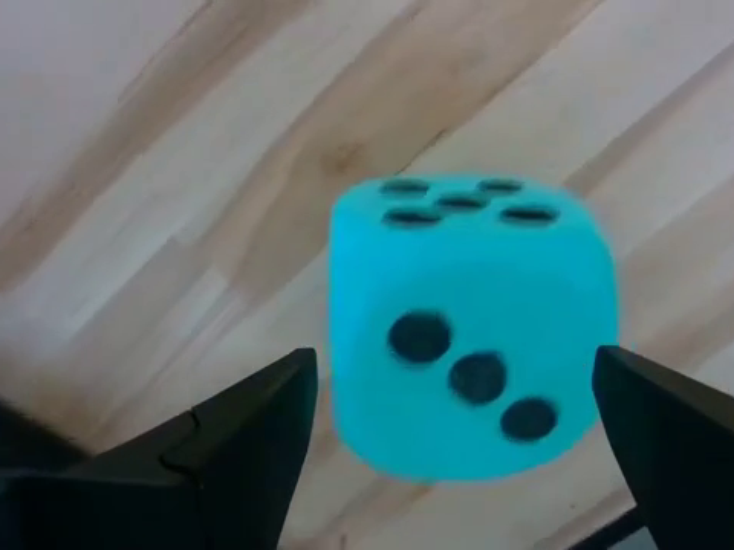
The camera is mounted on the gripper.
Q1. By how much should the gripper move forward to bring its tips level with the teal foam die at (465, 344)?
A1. Around 2.0 centimeters

